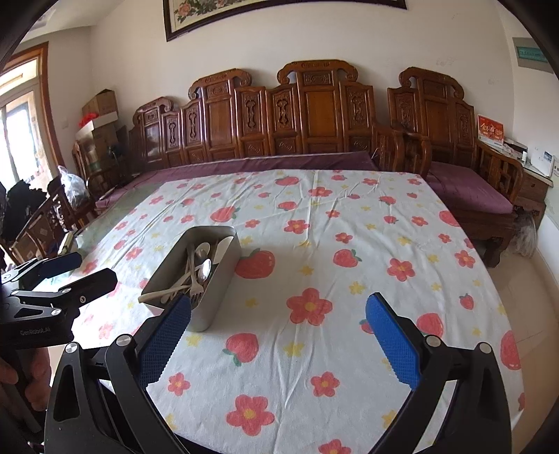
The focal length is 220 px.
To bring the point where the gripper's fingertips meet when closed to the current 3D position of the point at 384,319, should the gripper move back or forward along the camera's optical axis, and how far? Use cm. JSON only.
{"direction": "back", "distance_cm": 3.7}

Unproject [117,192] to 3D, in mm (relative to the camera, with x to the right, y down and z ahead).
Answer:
(-1244, -337, 1303)

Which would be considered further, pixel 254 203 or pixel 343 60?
pixel 343 60

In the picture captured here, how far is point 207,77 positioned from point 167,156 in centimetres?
72.7

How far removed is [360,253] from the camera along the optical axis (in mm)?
390

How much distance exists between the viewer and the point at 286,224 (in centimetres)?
49.4

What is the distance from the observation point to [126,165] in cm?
156.4

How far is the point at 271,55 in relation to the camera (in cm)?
106.6

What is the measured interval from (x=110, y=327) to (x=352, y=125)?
1.455 metres

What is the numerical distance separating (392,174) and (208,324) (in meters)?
0.726

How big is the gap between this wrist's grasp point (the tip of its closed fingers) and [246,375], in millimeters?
182

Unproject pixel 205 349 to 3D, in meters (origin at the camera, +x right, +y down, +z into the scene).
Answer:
(-0.104, 0.164, 0.267)

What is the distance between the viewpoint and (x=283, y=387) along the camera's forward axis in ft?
0.709

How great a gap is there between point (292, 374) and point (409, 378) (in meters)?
0.210

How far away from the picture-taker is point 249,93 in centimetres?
121.8

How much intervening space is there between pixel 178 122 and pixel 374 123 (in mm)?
1438

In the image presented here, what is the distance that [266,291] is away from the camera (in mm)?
346

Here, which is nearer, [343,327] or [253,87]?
[343,327]

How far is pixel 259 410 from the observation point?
19.3 centimetres

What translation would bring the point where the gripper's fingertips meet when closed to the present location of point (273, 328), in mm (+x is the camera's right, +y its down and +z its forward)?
(-7, 96, 161)

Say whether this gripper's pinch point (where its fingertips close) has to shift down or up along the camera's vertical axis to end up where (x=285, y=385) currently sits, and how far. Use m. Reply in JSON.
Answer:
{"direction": "down", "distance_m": 0.147}

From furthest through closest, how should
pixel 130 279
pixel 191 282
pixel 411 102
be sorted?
pixel 411 102
pixel 130 279
pixel 191 282

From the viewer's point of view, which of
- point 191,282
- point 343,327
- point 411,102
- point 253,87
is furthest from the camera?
point 253,87

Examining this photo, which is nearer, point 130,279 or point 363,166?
point 130,279

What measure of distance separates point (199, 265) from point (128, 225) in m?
0.438

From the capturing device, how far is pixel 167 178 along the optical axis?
132.3 centimetres

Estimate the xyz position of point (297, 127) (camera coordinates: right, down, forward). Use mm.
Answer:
(125, -687, 1249)
